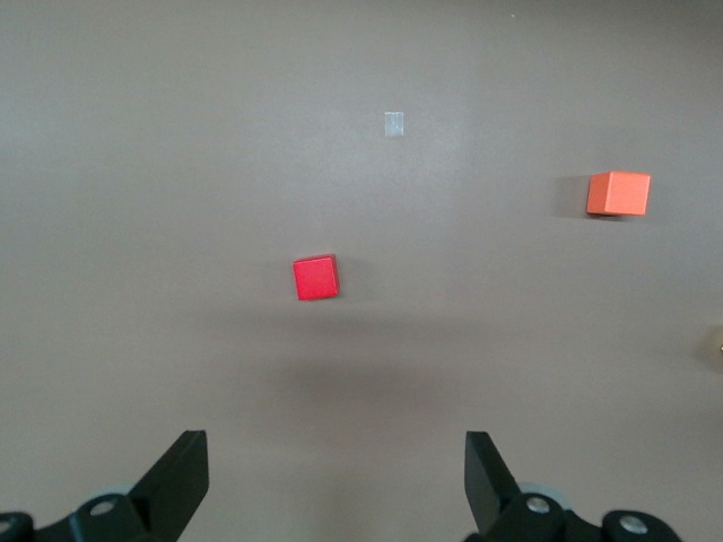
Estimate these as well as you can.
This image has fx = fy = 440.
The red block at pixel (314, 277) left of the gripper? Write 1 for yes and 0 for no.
1
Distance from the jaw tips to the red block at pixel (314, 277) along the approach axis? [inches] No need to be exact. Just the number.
15
